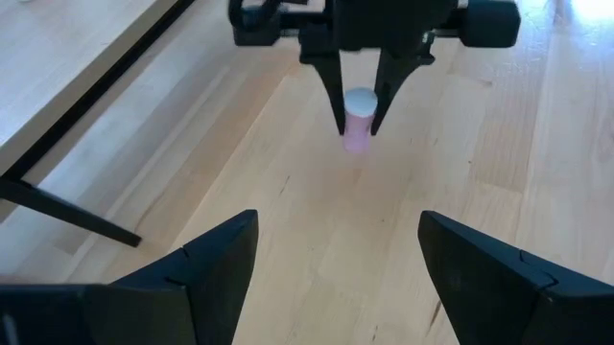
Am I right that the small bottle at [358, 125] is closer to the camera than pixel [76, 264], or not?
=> Yes.
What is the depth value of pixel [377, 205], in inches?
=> 11.4 inches.
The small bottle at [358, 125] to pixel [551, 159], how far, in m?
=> 0.189 meters.
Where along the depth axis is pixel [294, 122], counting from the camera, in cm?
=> 35.5 centimeters.
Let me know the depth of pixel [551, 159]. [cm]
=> 28.6 centimeters.
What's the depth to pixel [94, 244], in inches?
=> 12.3 inches.
